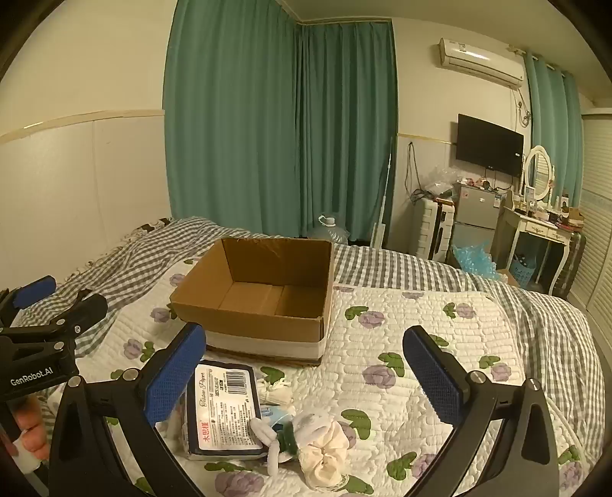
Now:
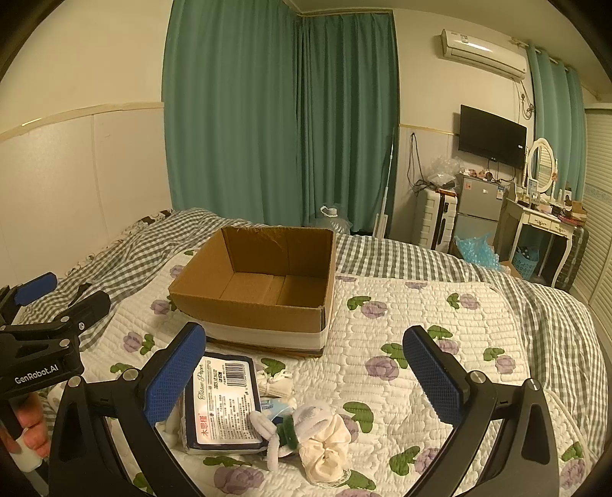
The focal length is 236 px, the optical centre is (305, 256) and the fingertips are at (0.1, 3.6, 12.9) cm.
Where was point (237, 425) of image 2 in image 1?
[238, 432]
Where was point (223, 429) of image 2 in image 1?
[225, 436]
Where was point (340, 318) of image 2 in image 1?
[338, 328]
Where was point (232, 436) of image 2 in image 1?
[232, 442]
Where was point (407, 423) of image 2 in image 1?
[403, 430]
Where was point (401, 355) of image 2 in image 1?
[398, 363]
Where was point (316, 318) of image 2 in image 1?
[314, 328]
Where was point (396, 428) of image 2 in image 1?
[393, 435]
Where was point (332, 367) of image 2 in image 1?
[330, 376]
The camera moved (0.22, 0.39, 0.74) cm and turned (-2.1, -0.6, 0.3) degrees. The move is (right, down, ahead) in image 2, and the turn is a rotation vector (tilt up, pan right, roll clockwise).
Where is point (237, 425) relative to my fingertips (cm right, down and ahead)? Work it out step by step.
Match in image 1: (238, 432)
Lens distortion: too large to triangulate
Depth ≈ 18.1 cm
Right of the camera ≈ -6.7 cm
Down from the camera ≈ 16.6 cm
Offset = (right, down, depth) - fingertips = (-6.7, 16.6, 18.1) - (0.1, 3.6, 12.9) = (-6.8, 13.0, 5.2) cm
Would closing now pinch that exact spot? no
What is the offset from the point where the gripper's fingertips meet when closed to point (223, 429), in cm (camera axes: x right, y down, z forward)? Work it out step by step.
Match in image 1: (225, 436)
Lens distortion: too large to triangulate
Depth ≈ 17.1 cm
Right of the camera ≈ -7.8 cm
Down from the camera ≈ 16.6 cm
Offset = (right, down, depth) - fingertips = (-7.8, 16.6, 17.1) - (0.1, 3.6, 12.9) = (-7.9, 13.0, 4.2) cm
Would closing now pinch that exact spot? no
